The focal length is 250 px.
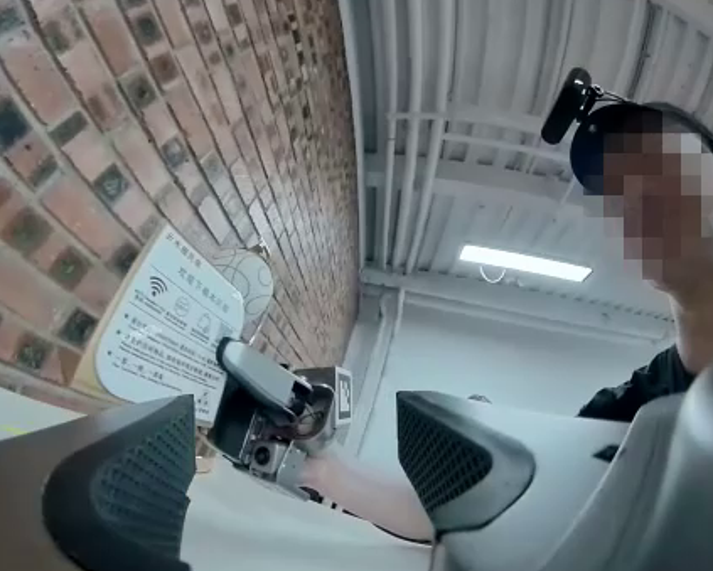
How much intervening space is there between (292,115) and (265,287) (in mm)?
584

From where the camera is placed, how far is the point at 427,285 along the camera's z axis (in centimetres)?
294.9

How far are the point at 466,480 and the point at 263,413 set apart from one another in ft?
0.683

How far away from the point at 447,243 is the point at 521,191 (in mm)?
1119

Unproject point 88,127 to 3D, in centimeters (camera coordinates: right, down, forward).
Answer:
(-31.3, -19.3, 16.5)

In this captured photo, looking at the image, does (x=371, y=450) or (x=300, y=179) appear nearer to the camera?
(x=300, y=179)

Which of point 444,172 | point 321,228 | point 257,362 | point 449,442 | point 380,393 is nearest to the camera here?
point 449,442

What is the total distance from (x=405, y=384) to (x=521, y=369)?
1455 millimetres

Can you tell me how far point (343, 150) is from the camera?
1267mm

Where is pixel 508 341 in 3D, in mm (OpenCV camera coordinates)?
(1922, 702, 3105)

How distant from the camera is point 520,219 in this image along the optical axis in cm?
241.0

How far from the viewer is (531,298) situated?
2.940 meters

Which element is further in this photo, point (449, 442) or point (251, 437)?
point (251, 437)

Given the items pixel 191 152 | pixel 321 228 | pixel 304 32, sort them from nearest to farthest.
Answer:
pixel 191 152
pixel 304 32
pixel 321 228

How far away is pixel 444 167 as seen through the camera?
80.24 inches

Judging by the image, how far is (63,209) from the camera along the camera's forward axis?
0.543 feet

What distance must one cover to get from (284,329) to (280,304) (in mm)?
137

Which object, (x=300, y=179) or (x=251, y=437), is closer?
(x=251, y=437)

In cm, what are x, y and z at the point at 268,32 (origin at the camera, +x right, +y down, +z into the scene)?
(-18.3, -63.6, 43.9)

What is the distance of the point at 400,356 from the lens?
3055 mm

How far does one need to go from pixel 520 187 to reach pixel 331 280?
1720 millimetres

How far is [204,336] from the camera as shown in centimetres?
16.7

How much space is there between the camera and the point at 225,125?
406 millimetres
